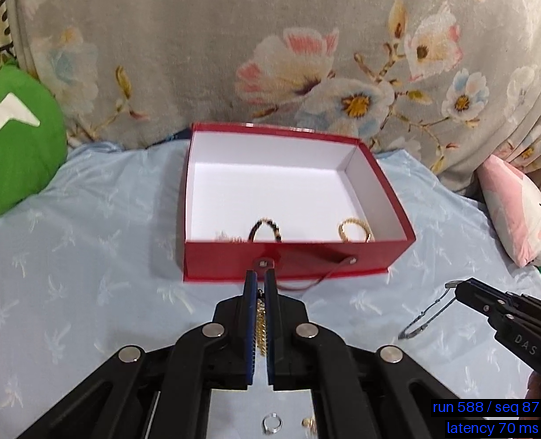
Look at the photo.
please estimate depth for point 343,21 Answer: 0.371 m
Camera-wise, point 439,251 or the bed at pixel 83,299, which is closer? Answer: the bed at pixel 83,299
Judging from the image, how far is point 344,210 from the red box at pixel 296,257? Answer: 0.203 m
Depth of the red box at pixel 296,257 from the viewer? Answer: 0.339 m
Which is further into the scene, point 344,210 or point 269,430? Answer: point 344,210
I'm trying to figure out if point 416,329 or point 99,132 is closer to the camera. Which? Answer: point 416,329
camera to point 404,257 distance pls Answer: 0.465 m
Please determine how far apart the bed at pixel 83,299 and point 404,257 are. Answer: 0.526 m
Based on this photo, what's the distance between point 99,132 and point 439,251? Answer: 0.776 m
